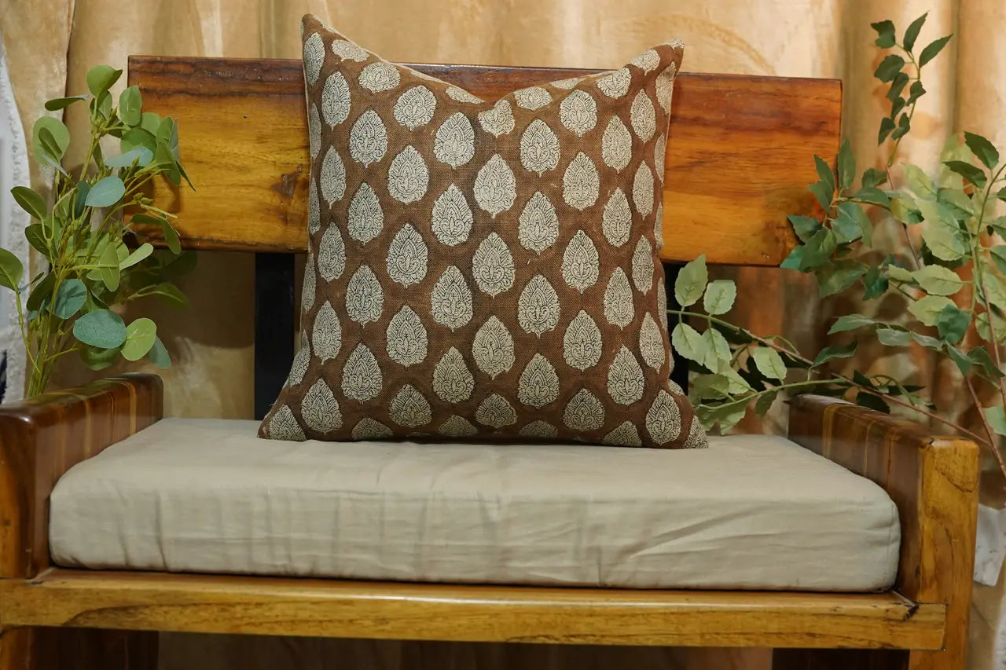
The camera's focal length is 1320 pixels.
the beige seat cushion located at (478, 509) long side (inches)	31.8
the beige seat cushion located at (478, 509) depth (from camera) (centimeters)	125.7
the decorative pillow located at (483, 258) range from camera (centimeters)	140.4
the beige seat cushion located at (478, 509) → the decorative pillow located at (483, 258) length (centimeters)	28.9
